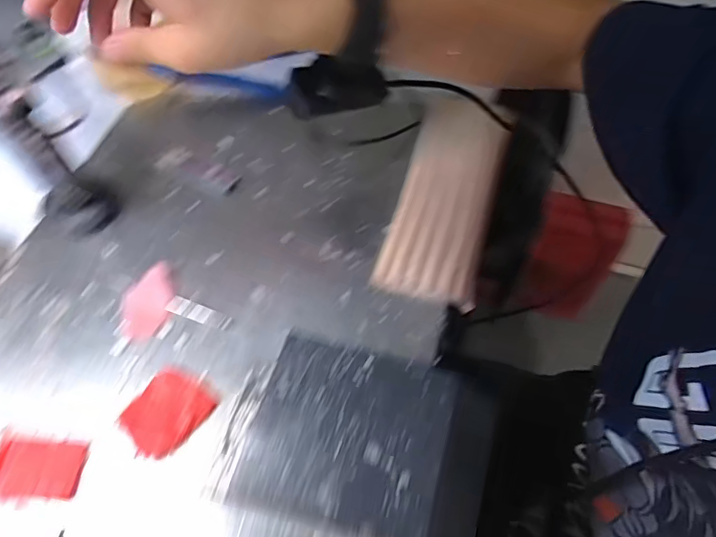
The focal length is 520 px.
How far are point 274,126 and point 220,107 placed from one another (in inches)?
2.28

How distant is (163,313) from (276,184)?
0.453 ft

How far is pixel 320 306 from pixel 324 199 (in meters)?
0.10

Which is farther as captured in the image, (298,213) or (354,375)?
(298,213)

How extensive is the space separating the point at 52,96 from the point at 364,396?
0.43 metres

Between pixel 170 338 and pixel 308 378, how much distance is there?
0.14m

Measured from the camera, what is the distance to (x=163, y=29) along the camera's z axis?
0.956ft

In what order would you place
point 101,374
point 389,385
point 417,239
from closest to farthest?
point 389,385
point 101,374
point 417,239

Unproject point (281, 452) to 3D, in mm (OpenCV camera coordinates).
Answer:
(-35, 84, 236)

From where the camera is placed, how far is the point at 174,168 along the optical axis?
1.409 ft

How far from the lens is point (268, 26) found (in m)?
0.29

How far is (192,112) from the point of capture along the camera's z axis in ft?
1.54

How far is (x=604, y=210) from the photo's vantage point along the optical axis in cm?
57.2

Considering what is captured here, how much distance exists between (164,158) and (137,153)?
2.7cm

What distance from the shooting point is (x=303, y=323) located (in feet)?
1.19

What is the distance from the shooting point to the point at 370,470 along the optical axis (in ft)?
0.77

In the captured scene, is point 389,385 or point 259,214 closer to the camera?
point 389,385

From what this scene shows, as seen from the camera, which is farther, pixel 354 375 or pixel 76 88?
pixel 76 88

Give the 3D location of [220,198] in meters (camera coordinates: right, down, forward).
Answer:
(-0.111, -0.056, 0.417)

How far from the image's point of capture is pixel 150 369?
0.34 m

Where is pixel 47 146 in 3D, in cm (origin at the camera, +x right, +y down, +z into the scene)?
(-20.2, -8.0, 33.6)

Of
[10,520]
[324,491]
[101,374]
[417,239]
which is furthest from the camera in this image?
[417,239]

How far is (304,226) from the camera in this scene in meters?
0.41
